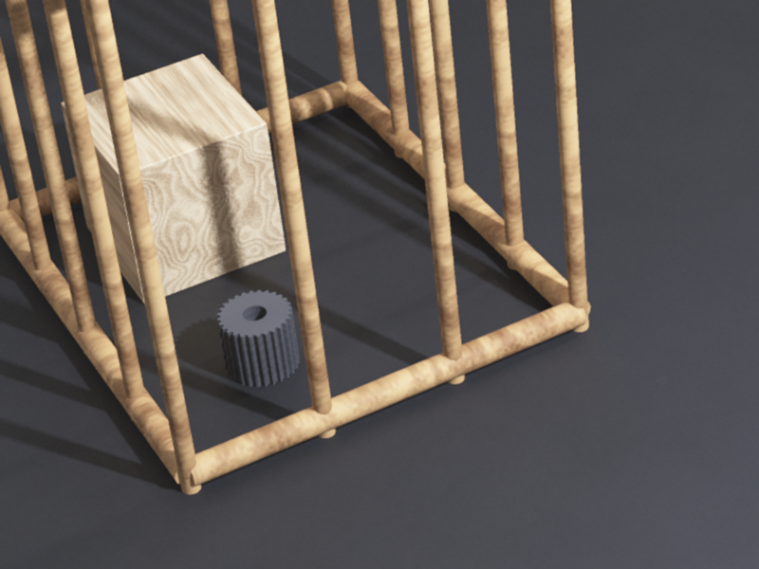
How far is it from the gear at column 258, row 338 over to the spot at pixel column 590, row 28, in centimetres? Reply in plain English.

The vector from the gear at column 258, row 338 to the spot at pixel column 590, row 28 has a length of 26.2 cm.

The spot at pixel column 420, row 198 — depth, in centimetres? Reply in plain English.

The depth at the spot at pixel column 420, row 198 is 93.7 cm.

The spot at pixel column 590, row 28 is it farther from camera than the spot at pixel column 546, row 283?

Yes

Tell me the distance between the camera and the gear at column 258, row 338. [centimetres] Reply in plain English.

The camera's distance to the gear at column 258, row 338 comes out to 84.0 cm.

The block at column 190, row 174 — depth, in centimetres? Reply in plain English.

Measured from the camera, the block at column 190, row 174 is 87.8 cm away.

What distance separates the spot at pixel column 420, row 198 from the block at column 190, row 174, in centimetres? Reply in plain English.

The straight-line distance between the spot at pixel column 420, row 198 and the block at column 190, row 174 is 10.5 cm.

i need the depth for the spot at pixel column 204, row 31
[centimetres] Reply in plain English.

The range from the camera to the spot at pixel column 204, row 31 is 105.4 cm.

Depth to the spot at pixel column 674, row 151, please. [centimetres] Reply in plain English.

The distance from the camera to the spot at pixel column 674, row 151 is 94.6 cm.

